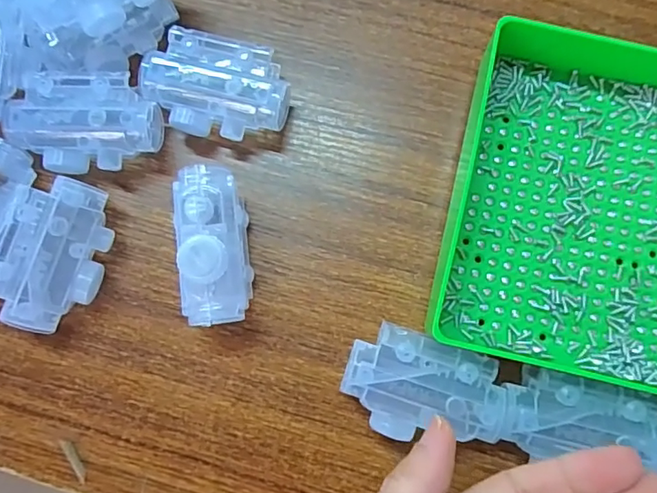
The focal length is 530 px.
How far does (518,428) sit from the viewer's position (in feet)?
0.744

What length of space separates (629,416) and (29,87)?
0.303 metres

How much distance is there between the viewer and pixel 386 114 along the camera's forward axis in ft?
0.884

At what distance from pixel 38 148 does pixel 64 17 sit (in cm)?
6.1

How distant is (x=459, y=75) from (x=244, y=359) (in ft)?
0.591

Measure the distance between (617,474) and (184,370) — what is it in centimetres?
18.4

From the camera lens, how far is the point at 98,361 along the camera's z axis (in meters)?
0.254

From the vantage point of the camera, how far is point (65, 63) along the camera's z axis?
0.253 metres

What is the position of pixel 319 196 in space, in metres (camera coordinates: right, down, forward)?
(-0.005, -0.025, 0.266)

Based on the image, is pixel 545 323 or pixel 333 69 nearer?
pixel 545 323

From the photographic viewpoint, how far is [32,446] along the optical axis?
0.248m

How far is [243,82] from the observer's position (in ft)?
0.801

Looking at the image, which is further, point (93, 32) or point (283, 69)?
point (283, 69)

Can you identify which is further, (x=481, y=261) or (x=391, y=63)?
(x=391, y=63)

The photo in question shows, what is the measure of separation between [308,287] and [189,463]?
0.323 feet

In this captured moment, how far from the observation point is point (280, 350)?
0.836 feet

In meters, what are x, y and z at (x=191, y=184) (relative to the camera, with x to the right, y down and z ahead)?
(-0.060, -0.027, 0.231)

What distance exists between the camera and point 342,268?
26.1cm

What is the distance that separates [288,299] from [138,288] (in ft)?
0.241

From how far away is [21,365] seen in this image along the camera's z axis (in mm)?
253

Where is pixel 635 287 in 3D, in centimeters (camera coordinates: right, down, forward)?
(14.0, 1.9, 24.3)
